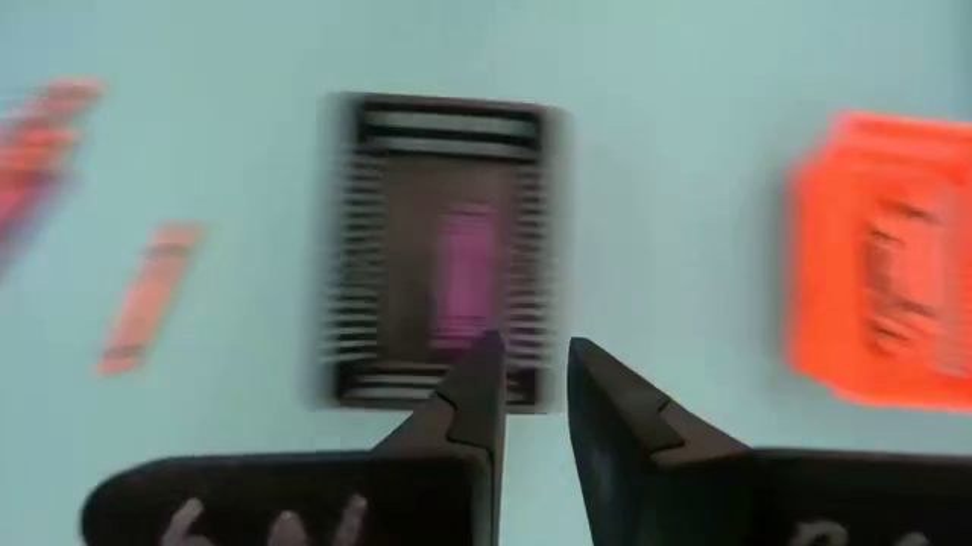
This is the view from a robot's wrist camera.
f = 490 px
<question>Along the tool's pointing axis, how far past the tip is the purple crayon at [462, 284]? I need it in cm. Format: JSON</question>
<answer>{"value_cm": 16.0}</answer>
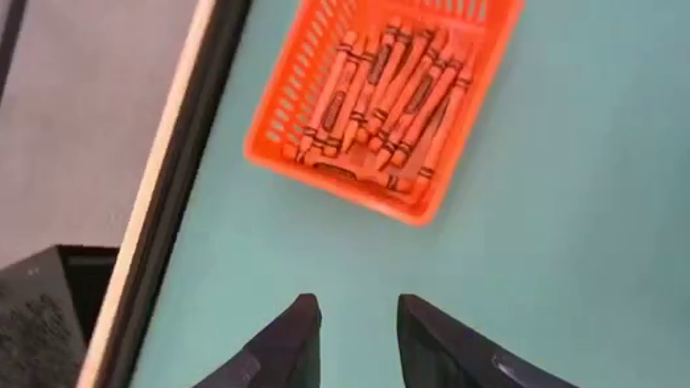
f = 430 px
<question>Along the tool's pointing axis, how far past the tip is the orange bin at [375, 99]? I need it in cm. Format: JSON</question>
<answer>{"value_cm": 20.8}</answer>
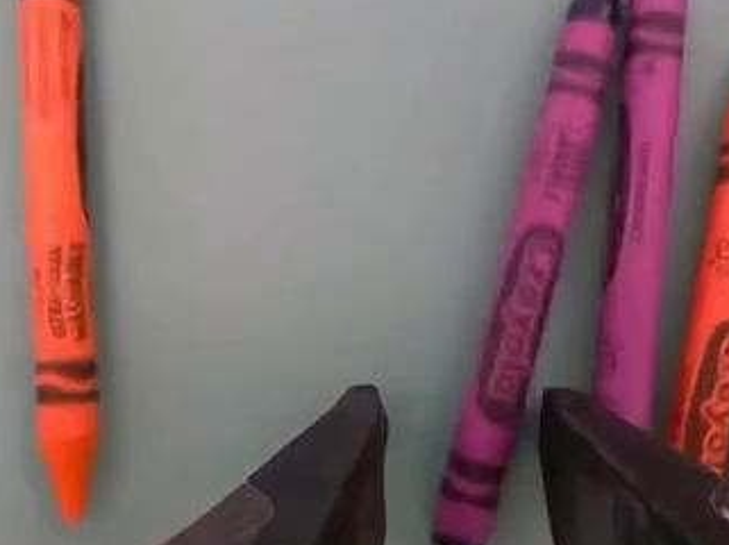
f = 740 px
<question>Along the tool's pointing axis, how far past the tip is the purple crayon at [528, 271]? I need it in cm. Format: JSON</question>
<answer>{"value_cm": 0.8}</answer>
